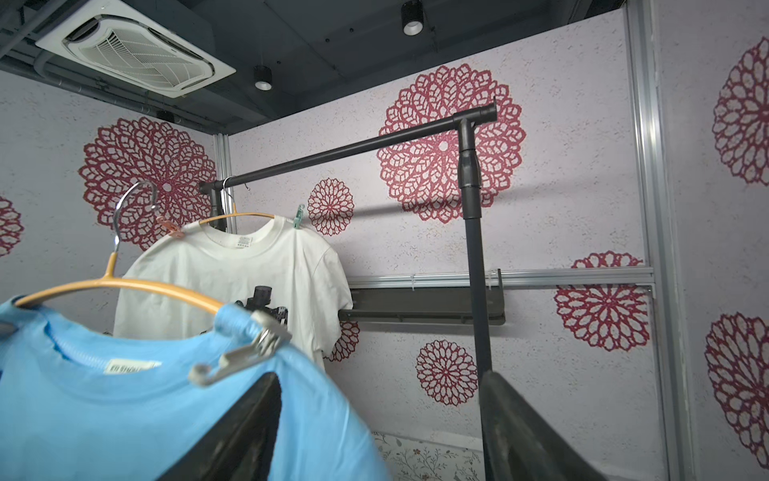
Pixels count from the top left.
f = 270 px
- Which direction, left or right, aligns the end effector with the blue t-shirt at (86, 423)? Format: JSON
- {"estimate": "left"}
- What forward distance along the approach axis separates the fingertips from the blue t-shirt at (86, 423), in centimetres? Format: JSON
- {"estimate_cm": 5.6}
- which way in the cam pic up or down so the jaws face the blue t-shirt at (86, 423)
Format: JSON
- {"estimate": "down"}
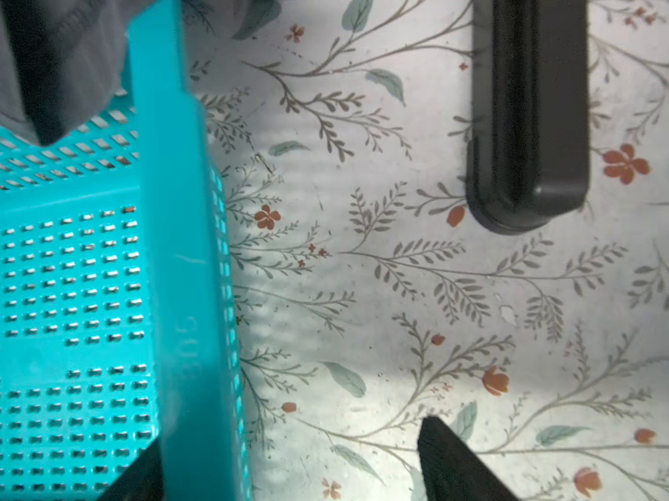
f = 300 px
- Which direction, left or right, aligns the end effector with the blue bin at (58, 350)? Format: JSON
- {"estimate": "left"}
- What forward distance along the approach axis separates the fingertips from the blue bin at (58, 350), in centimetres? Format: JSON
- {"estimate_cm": 7.7}
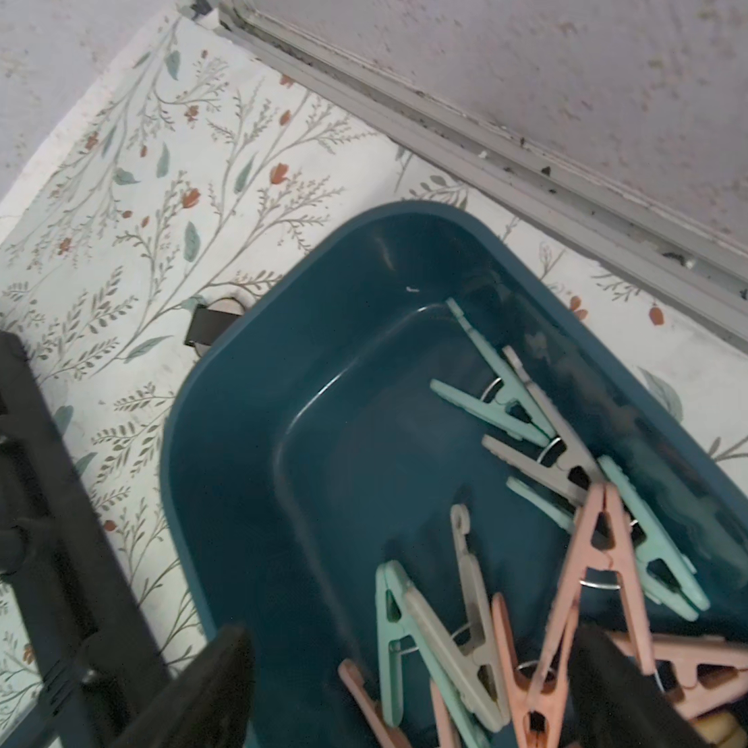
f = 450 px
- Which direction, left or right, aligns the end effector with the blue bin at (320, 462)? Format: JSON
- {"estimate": "left"}
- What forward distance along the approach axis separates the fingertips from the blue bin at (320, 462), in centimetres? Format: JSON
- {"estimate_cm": 13.1}
